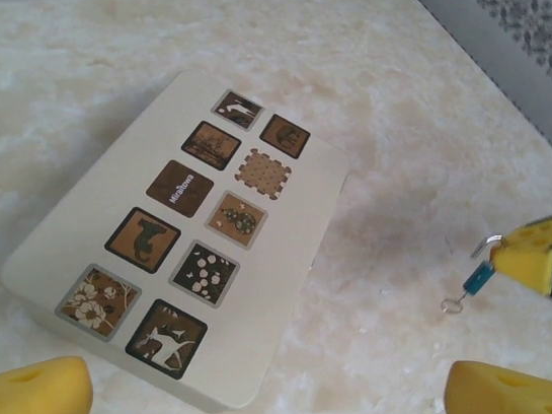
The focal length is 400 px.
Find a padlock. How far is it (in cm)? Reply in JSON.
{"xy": [476, 280], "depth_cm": 28.8}
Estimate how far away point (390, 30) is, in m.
0.652
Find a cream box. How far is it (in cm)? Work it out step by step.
Pixel: (181, 231)
Opposite edges: (82, 178), (298, 292)
Apparent size = √((298 - 82)² + (292 - 178)²) = 244 px
Physical size ≈ 17.6 cm
Depth = focal length · physical size / apparent size = 400 · 17.6 / 244 = 28.9 cm
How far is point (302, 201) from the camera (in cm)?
32.8
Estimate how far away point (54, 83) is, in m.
0.417
